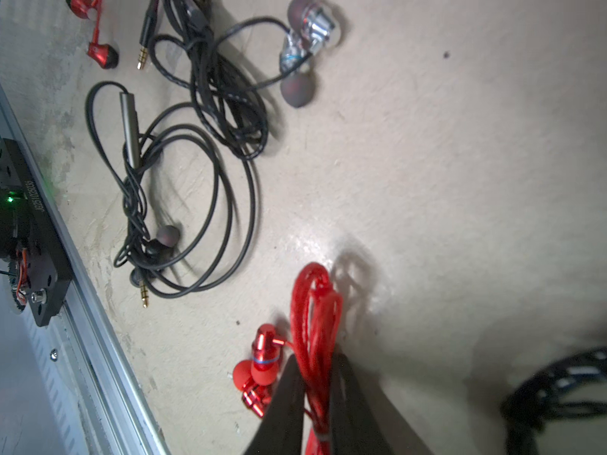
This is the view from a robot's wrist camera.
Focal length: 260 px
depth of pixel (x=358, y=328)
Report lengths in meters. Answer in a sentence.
The distance between the lens and pixel (x=358, y=328) is 0.096m.
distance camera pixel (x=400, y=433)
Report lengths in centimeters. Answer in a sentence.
Measured from the camera, pixel (x=400, y=433) is 8.8cm away.
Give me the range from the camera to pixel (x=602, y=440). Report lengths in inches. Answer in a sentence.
The estimated depth of pixel (x=602, y=440) from the camera is 2.4in.
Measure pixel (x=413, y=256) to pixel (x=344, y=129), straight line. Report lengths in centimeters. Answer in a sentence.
The distance of pixel (x=413, y=256) from pixel (x=344, y=129) is about 5.0cm.
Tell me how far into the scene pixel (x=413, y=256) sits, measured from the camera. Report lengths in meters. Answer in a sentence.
Along the camera's viewing axis, pixel (x=413, y=256) is 0.085m out.
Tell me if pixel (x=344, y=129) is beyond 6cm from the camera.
yep
